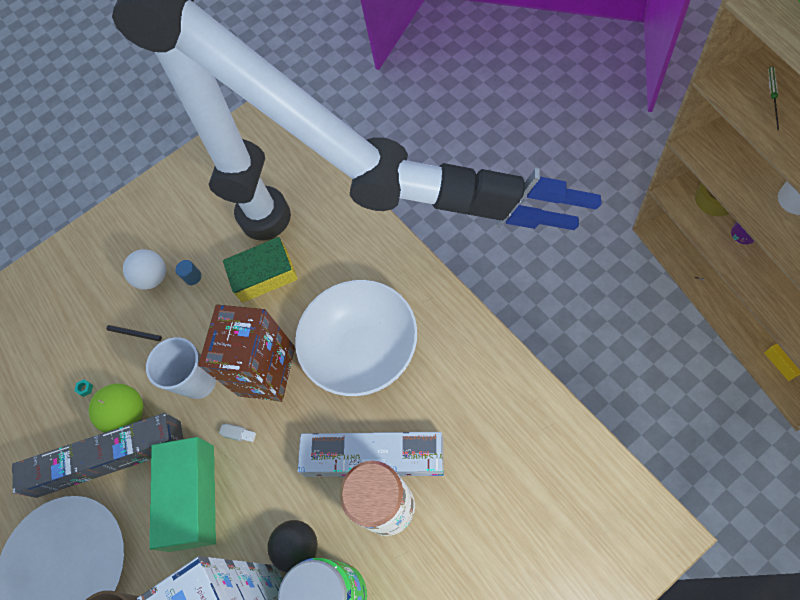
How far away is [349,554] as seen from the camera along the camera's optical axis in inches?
29.48

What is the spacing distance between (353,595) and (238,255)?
0.469m

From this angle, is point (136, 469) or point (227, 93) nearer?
point (136, 469)

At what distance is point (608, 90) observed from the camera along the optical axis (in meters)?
2.114

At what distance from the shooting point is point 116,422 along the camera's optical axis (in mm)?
802

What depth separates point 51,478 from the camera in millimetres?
784

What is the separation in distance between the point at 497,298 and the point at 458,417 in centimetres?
109.4

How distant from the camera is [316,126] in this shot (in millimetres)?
681

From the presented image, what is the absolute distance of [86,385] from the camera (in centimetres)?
87.0

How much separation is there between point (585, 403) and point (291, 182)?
108.1 cm

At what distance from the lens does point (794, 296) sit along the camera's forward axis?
1538 millimetres

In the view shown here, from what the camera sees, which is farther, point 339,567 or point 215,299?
point 215,299

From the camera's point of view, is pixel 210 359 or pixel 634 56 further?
pixel 634 56

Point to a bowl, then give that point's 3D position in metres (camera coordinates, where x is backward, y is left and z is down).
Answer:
[356, 338], at (-0.855, 0.058, 0.051)

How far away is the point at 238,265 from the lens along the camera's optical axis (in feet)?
2.903

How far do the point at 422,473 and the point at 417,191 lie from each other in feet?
1.082

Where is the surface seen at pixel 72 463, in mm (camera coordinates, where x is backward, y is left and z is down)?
(-788, 402, 200)

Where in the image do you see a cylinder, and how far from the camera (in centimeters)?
(188, 272), 89.8 centimeters

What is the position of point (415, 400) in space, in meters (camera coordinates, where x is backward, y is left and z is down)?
(-0.814, -0.020, 0.127)
